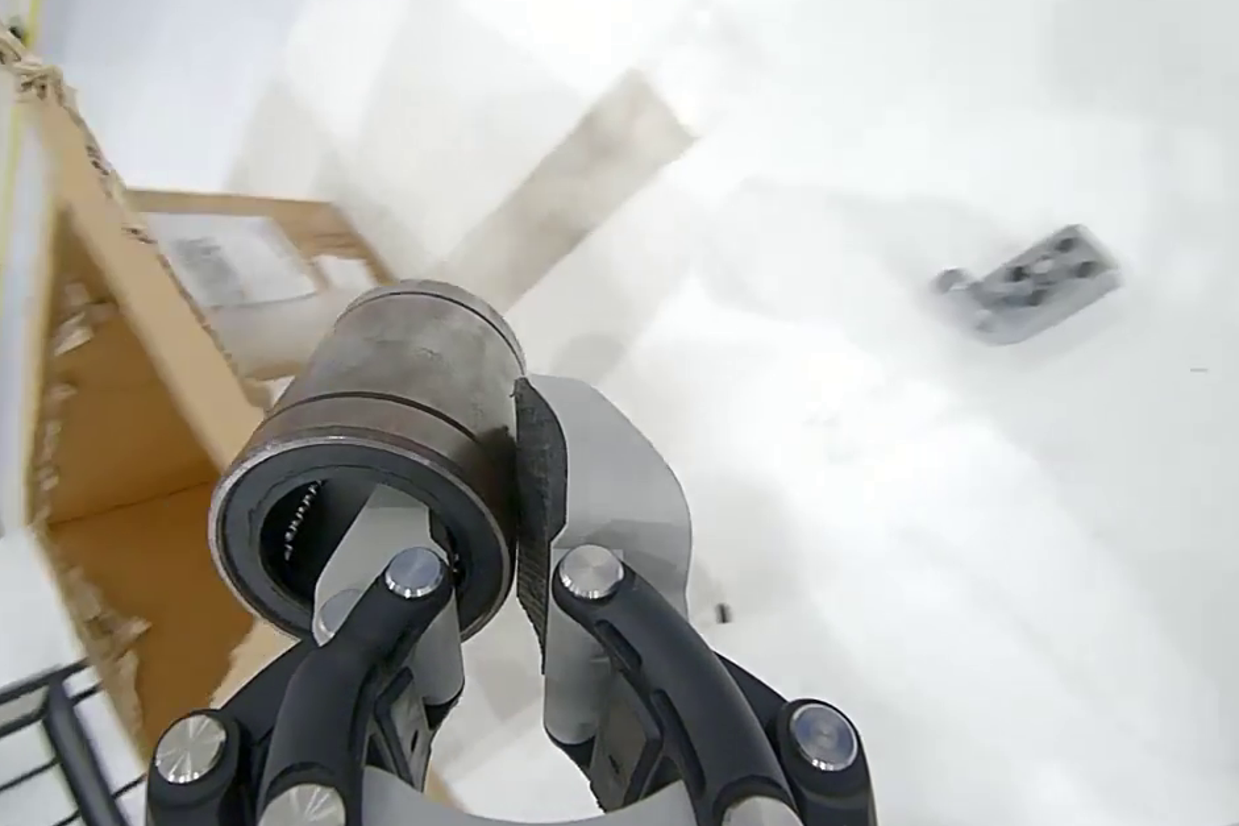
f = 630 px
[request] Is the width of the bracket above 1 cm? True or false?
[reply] true
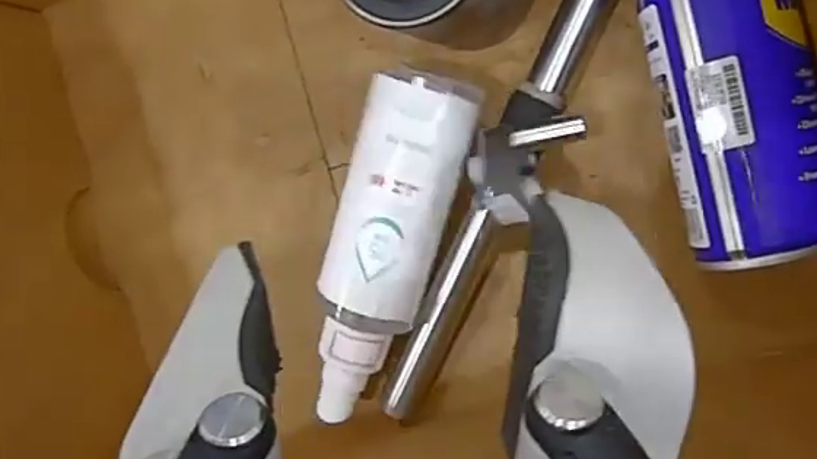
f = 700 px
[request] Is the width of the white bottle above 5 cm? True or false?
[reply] false
